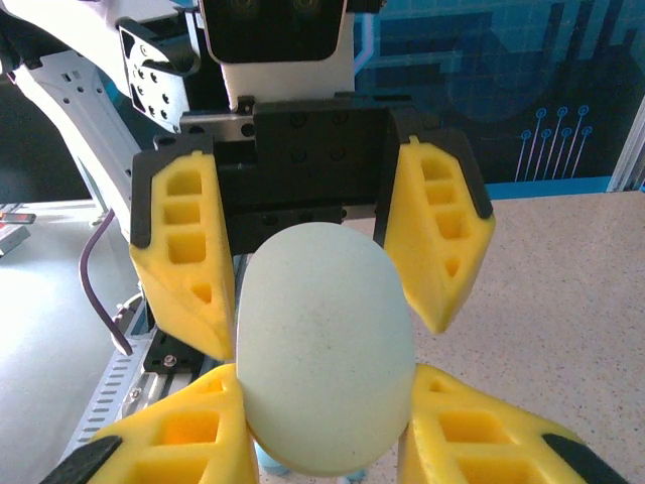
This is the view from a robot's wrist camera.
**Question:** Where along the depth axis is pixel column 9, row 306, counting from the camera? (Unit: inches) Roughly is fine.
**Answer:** Depth: 23 inches.

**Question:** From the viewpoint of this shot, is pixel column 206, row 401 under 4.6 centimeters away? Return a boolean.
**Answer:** false

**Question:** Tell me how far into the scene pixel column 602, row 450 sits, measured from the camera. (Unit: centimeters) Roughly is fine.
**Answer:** The depth is 37 centimeters.

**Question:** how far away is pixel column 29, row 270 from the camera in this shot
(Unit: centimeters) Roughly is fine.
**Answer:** Roughly 65 centimeters.

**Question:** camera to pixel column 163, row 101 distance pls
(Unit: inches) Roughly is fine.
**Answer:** It's about 10 inches away.

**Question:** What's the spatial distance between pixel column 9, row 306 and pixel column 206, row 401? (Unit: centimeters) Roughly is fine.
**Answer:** About 68 centimeters.

